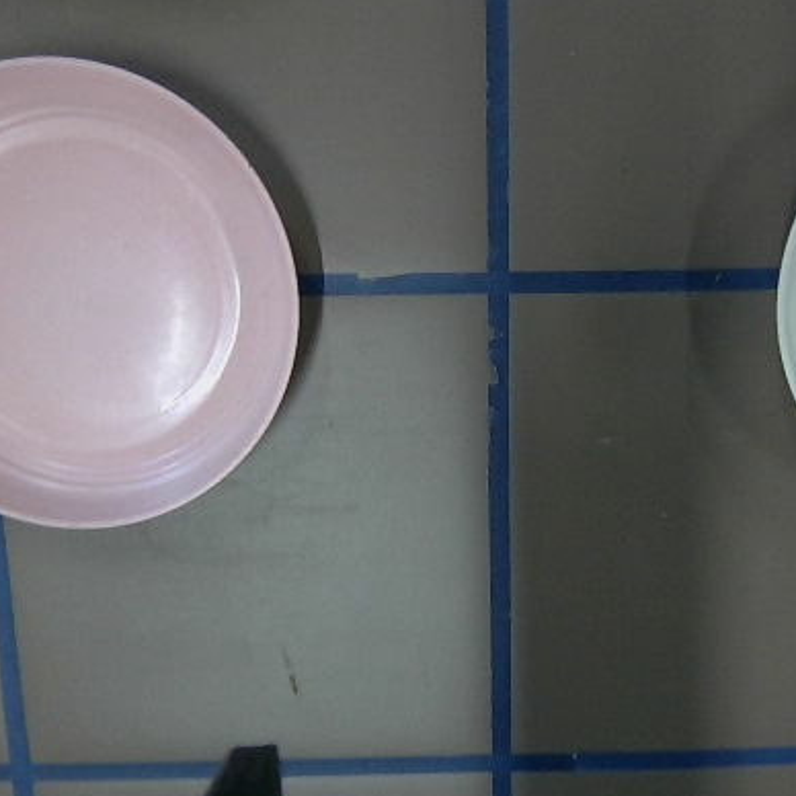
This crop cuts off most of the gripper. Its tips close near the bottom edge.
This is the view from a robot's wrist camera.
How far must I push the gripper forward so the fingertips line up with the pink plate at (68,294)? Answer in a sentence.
Along where the gripper points, the separation between its tips and the pink plate at (68,294) is 28.3 cm.

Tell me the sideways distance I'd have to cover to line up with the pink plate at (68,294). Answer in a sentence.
Lining my fingers up with the pink plate at (68,294) takes a sideways move of 20.7 cm to the left.

